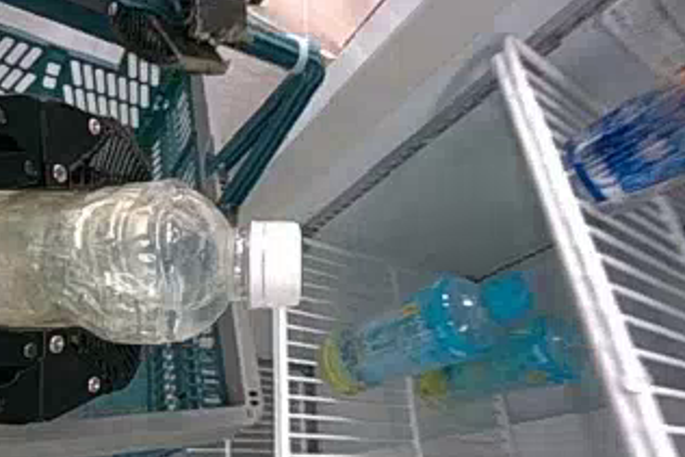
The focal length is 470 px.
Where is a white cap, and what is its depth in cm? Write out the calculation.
Pixel: (274, 237)
Edges: (275, 222), (275, 306)
Span in the image = 306 - 222 = 84 px
Physical span ≈ 2.8 cm
Depth = focal length * physical span / span in the image = 470 * 2.8 / 84 = 15.7 cm
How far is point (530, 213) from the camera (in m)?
0.503
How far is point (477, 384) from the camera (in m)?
0.465
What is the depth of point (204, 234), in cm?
14.6
